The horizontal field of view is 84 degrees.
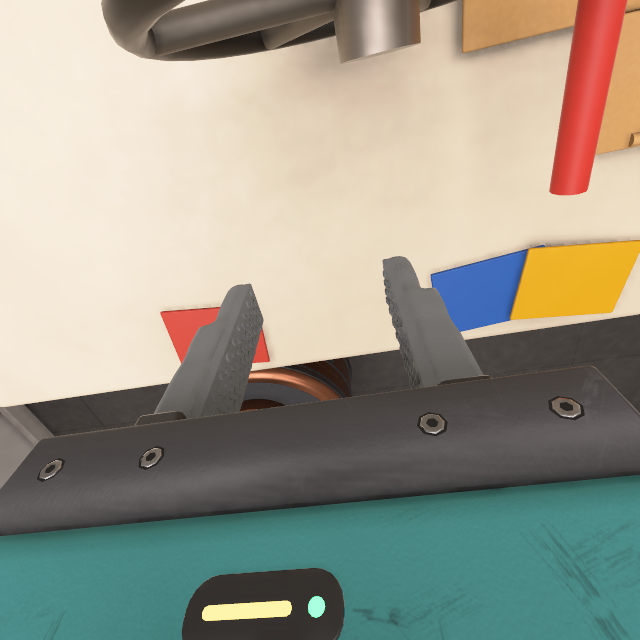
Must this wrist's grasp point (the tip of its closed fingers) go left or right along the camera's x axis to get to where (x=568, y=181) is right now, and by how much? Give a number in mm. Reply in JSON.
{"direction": "right", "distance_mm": 162}

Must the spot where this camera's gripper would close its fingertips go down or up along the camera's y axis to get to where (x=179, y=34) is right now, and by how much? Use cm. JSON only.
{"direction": "up", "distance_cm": 12.9}

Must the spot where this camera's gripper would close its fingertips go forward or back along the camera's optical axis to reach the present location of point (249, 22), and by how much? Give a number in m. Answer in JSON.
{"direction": "forward", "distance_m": 0.022}

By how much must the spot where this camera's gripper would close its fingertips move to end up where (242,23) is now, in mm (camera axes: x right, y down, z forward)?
(-38, -135, 22)

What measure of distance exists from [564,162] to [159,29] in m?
0.244

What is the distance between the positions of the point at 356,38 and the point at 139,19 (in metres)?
0.104

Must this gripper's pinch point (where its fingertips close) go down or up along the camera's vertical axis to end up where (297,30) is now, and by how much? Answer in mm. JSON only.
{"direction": "up", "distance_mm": 174}

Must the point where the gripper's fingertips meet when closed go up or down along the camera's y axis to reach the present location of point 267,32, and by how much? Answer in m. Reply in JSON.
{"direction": "up", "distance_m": 0.190}

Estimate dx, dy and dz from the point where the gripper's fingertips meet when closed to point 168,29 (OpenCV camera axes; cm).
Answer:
(-7.4, -13.0, 2.0)

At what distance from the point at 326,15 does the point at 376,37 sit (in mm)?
54

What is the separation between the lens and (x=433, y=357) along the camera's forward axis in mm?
88

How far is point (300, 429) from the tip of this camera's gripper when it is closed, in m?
0.095

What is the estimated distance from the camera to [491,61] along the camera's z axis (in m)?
0.320

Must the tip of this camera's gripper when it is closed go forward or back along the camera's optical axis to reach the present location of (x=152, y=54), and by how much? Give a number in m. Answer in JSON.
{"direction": "forward", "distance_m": 0.027}

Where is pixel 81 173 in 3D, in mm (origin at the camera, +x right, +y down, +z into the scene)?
(-258, -159, 380)

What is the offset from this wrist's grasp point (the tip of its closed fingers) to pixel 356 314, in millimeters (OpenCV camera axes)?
(50, 5, 323)

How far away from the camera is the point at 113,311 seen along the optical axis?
480 mm

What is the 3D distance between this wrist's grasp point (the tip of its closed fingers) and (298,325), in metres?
0.337

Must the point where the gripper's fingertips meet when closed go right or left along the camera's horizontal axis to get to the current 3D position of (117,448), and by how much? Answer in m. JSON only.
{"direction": "left", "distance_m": 0.039}

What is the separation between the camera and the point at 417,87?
0.332m
